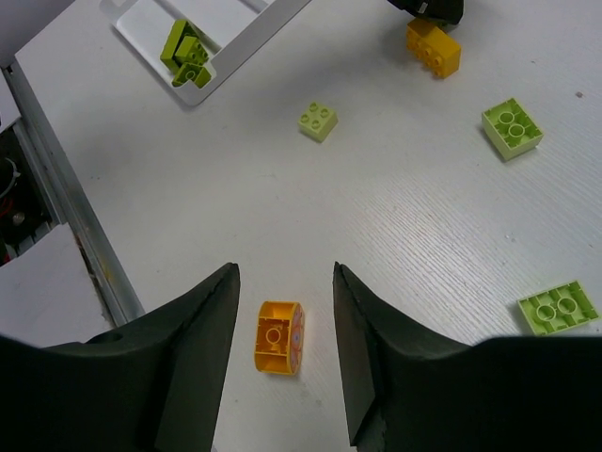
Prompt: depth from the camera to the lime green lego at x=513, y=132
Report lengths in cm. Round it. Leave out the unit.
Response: 34

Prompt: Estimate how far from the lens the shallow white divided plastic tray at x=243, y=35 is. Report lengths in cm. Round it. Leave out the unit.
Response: 46

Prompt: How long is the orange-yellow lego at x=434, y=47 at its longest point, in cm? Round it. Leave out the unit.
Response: 7

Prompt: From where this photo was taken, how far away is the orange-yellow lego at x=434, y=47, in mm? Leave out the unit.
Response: 371

